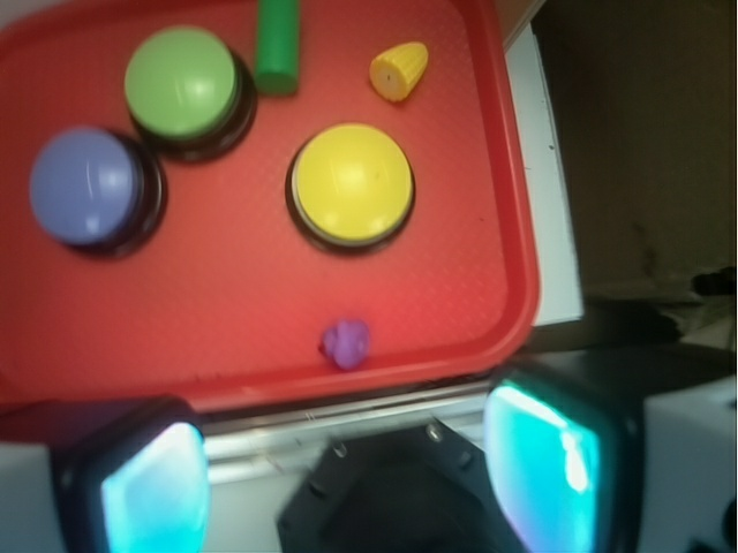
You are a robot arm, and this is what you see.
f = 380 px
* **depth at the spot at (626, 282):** 0.296 m
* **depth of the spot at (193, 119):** 0.225 m
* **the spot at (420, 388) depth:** 0.256 m
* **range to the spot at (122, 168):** 0.225 m
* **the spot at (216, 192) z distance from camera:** 0.258 m
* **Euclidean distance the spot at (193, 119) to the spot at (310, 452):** 0.222 m
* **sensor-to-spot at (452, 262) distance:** 0.266 m
